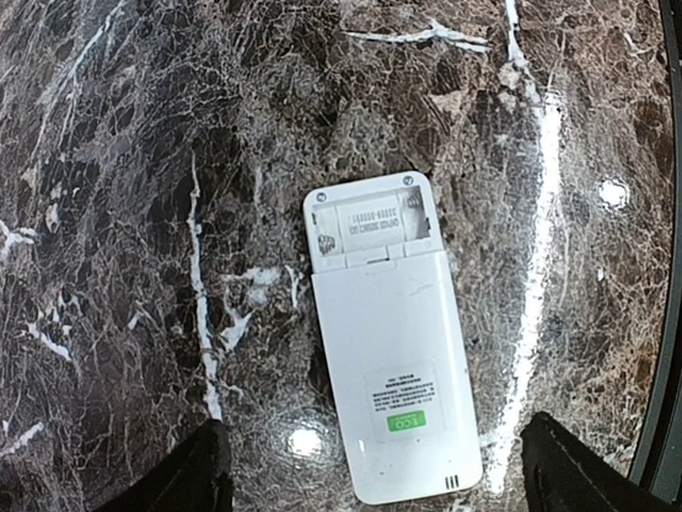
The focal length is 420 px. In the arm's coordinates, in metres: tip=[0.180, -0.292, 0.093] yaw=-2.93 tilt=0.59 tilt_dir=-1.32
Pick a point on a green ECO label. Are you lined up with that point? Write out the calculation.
Green ECO label: at (409, 420)
Going straight down, the gripper lands at: (381, 385)
Error right in the picture ≈ 0.011 m
Error up in the picture ≈ -0.016 m
Picture right, in the arm's axes = (cos(yaw), sin(yaw)) = (cos(-2.93), sin(-2.93)) = (-0.978, -0.210)
Picture up, in the arm's axes = (-sin(yaw), cos(yaw)) = (0.210, -0.978)
Move = error right × picture right + error up × picture up = 0.011 × (-0.978, -0.210) + (-0.016) × (0.210, -0.978) = (-0.014, 0.013) m
Goal = tip + move = (0.180, -0.292) + (-0.014, 0.013) = (0.166, -0.279) m
Length of the move = √((-0.014)² + 0.013²) = 0.019 m
Lined up (within 0.02 m)? 0.019 < 0.02, so yes
